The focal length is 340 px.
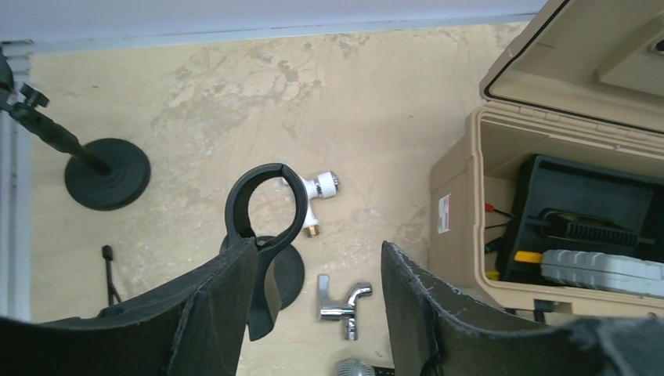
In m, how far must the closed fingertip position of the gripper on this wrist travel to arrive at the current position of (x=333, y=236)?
0.38

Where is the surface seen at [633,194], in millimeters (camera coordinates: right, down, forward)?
(492, 6, 552)

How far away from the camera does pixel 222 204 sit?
50.9cm

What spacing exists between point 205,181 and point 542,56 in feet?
1.60

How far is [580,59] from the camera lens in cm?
40.2

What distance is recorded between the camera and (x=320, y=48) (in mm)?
626

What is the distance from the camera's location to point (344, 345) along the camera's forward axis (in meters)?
0.48

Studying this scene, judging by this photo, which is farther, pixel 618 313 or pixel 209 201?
pixel 209 201

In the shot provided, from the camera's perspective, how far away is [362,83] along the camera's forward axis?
0.62m

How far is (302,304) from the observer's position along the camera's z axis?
0.49m

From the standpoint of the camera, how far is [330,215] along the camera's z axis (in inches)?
21.02

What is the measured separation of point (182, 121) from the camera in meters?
0.54

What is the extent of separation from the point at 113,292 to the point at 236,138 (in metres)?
0.28

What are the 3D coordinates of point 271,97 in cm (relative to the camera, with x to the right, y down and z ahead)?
(-11.3, -16.0, 57.6)

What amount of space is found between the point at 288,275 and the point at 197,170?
0.21 meters

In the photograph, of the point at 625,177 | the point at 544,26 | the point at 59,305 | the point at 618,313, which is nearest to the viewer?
the point at 544,26

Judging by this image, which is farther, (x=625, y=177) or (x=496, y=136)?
(x=625, y=177)

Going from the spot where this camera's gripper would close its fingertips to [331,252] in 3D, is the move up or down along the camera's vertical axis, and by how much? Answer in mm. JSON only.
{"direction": "down", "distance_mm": 70}

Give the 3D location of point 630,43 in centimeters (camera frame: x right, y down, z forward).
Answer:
(32.6, -16.4, 36.9)

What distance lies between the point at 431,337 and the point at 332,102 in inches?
21.96

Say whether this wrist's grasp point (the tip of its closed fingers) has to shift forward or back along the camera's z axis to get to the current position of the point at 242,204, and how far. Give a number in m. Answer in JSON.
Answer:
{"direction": "forward", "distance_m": 0.039}

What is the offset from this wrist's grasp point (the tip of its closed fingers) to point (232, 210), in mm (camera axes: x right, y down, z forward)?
(-48, -14, 31)

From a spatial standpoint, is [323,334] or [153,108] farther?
[153,108]

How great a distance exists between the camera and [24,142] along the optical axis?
19.34 inches

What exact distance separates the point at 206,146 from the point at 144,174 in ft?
0.32

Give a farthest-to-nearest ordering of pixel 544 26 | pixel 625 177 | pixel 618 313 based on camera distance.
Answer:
1. pixel 625 177
2. pixel 618 313
3. pixel 544 26
